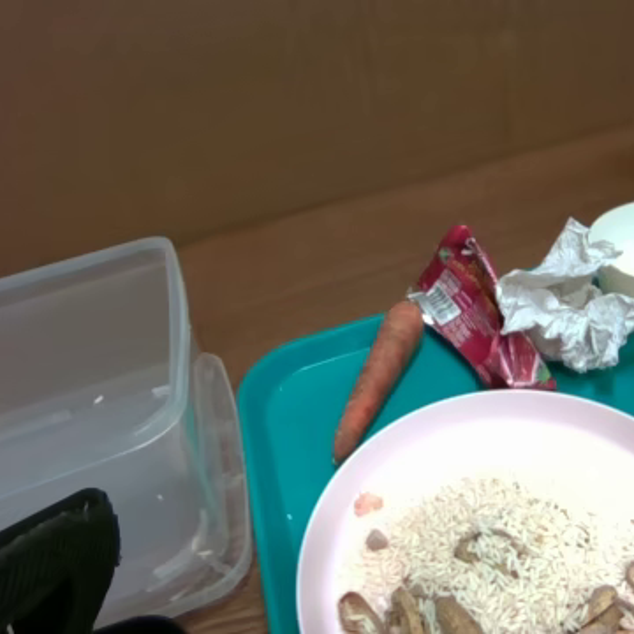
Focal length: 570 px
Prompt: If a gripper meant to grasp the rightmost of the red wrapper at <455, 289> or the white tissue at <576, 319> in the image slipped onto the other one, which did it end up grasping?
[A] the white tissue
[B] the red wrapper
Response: B

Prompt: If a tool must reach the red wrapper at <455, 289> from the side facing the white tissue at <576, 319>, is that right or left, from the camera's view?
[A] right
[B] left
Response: A

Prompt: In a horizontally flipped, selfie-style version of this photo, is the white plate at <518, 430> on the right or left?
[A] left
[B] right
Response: A

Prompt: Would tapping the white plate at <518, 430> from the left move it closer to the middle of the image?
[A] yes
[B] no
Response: B

